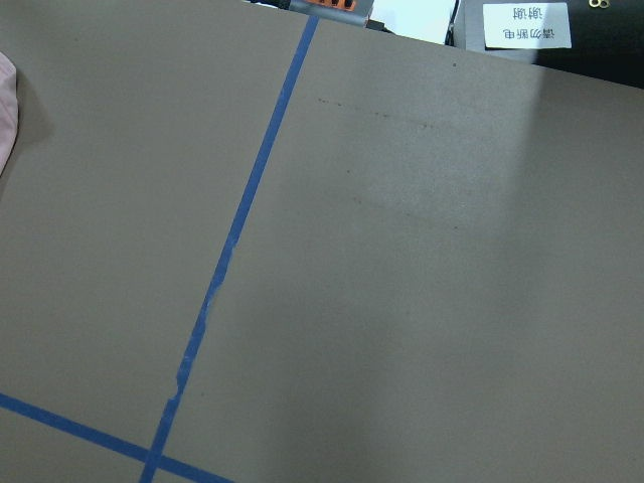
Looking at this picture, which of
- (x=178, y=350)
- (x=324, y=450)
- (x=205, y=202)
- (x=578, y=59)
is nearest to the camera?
(x=324, y=450)

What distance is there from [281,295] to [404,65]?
22.9 centimetres

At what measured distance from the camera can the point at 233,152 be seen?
40.9cm

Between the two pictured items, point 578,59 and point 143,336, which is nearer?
point 143,336

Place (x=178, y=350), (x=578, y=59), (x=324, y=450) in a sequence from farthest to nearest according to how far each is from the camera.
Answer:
(x=578, y=59), (x=178, y=350), (x=324, y=450)

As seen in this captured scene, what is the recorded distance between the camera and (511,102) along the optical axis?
39.9 cm

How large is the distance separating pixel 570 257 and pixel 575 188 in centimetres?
5.7

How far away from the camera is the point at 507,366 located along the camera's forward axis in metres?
0.354

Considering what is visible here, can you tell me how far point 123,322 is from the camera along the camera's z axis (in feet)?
1.264

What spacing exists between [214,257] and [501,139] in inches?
10.28

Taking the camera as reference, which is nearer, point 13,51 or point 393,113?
point 393,113

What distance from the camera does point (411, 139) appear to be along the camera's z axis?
0.399 meters

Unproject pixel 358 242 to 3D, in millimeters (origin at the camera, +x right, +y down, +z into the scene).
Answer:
(29, 2, 384)

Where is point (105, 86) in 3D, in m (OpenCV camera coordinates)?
(-0.204, -0.144, 0.434)

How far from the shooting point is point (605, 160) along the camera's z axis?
382mm

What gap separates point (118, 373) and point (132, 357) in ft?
0.055

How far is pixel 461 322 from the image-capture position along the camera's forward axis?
36.4 centimetres

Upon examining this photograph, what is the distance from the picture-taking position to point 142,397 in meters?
0.371

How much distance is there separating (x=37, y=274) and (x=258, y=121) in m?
0.232

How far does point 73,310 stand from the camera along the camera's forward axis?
39.1 cm

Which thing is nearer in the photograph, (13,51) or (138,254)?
(138,254)

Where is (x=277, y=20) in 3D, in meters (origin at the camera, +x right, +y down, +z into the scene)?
(-0.043, -0.204, 0.433)

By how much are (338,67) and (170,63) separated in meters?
0.157
